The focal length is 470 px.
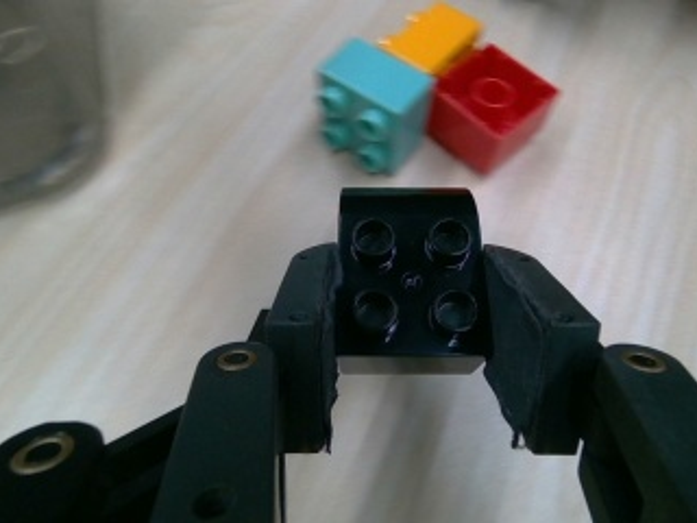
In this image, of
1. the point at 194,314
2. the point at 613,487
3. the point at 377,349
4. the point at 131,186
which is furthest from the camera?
the point at 131,186

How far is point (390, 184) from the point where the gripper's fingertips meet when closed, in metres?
0.063

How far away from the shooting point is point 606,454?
0.066 metres

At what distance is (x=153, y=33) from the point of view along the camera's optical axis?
20.2cm

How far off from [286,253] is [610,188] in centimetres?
11.6

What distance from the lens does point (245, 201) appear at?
16.4cm

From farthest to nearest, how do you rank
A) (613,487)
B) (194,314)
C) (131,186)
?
(131,186) > (194,314) > (613,487)

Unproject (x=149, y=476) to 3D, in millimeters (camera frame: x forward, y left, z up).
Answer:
(63, 26, -28)

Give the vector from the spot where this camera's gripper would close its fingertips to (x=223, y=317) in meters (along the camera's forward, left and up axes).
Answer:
(0.033, 0.053, -0.009)

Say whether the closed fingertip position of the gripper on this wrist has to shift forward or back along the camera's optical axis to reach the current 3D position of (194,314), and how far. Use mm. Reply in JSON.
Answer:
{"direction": "forward", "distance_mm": 33}

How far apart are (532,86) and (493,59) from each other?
1.7 cm

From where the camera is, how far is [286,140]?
17.6 centimetres

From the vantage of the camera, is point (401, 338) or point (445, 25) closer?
point (401, 338)

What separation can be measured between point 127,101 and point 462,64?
0.127 meters

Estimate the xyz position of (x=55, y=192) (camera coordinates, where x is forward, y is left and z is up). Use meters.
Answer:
(0.166, 0.101, 0.024)

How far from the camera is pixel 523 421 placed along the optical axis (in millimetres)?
77

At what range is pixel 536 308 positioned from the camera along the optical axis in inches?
2.90

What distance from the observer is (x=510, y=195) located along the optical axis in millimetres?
163

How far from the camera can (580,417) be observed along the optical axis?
73 millimetres

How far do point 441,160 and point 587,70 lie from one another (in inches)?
3.12

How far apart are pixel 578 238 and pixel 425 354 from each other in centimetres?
9.5

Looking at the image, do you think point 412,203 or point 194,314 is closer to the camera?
point 412,203

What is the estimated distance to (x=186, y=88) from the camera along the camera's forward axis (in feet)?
0.617

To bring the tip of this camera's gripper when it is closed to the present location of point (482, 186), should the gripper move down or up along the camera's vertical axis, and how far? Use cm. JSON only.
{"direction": "up", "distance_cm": 3.4}

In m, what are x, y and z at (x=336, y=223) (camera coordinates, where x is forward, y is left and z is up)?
(0.159, 0.004, 0.013)

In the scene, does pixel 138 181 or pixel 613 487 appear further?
pixel 138 181

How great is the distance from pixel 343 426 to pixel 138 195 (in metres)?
0.105
